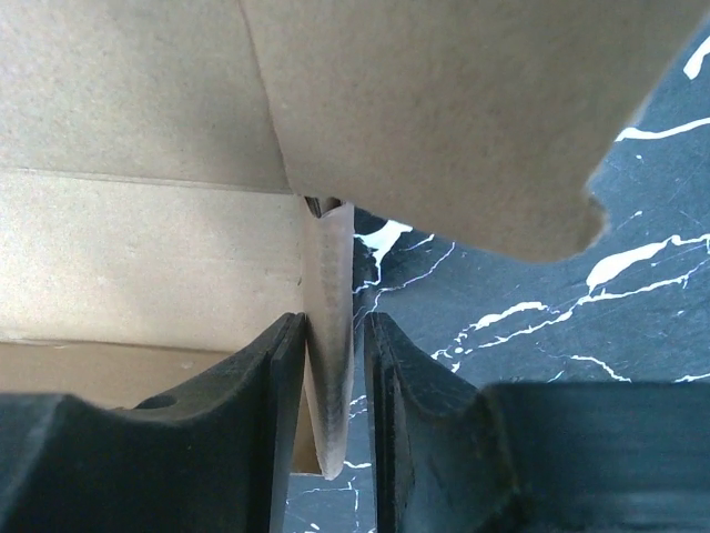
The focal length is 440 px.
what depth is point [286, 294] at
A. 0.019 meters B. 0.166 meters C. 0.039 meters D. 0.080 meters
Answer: B
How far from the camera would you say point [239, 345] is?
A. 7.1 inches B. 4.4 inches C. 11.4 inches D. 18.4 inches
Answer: A
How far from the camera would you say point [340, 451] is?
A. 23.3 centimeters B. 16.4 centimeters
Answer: B
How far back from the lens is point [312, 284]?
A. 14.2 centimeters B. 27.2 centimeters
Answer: A
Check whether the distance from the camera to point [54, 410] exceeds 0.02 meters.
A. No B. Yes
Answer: B
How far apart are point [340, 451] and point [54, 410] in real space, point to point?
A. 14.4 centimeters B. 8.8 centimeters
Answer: A
